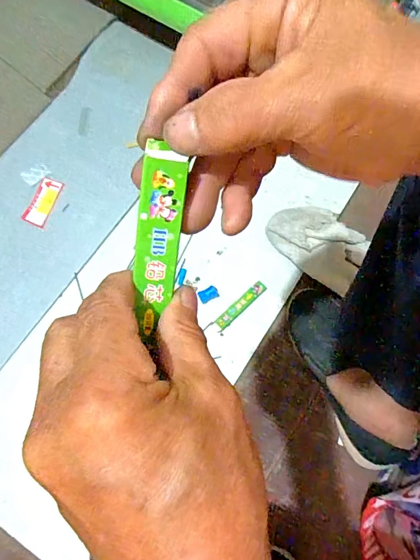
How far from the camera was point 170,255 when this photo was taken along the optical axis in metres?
0.177

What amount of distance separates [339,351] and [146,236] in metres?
0.464

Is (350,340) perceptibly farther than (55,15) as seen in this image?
No

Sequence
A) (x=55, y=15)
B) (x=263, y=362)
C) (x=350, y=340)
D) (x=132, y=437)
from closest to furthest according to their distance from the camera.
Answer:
(x=132, y=437)
(x=350, y=340)
(x=263, y=362)
(x=55, y=15)

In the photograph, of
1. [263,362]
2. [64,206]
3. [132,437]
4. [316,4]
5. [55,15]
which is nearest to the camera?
[132,437]

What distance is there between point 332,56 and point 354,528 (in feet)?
2.050

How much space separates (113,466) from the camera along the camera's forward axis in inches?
4.66

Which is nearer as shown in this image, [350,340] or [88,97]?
[350,340]

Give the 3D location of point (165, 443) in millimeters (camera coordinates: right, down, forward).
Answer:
(-13, 50, 125)

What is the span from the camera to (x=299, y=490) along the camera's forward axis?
592mm

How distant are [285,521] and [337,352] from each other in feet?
0.817

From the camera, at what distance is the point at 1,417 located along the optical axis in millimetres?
625

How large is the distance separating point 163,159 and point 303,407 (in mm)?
549

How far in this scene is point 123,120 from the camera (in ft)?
2.499

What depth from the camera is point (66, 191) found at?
71.9 centimetres

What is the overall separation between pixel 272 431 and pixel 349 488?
0.436 ft

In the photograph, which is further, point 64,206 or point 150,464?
point 64,206

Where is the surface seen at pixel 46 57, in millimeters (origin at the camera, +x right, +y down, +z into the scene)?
(-319, -435, 795)

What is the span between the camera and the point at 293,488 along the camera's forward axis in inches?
23.32

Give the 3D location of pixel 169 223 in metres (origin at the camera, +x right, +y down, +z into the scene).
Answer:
(-0.017, -0.024, 0.171)

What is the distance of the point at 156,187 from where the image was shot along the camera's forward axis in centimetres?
16.6

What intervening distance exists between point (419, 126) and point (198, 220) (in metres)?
0.094

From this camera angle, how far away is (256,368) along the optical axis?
637mm
